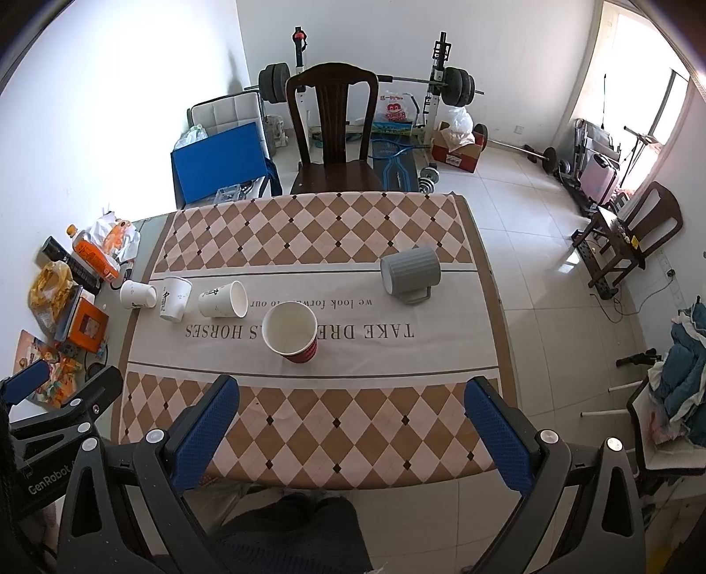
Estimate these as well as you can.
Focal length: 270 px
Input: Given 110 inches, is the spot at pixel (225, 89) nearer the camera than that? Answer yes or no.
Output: Yes.
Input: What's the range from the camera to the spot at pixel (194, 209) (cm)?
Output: 70 centimeters.
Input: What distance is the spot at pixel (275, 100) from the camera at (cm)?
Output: 150 centimeters.
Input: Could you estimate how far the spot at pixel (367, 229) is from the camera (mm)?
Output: 644 millimeters.
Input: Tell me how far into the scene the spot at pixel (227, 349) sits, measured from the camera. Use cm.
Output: 51 centimeters.
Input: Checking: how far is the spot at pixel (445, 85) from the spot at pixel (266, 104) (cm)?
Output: 146 centimeters.
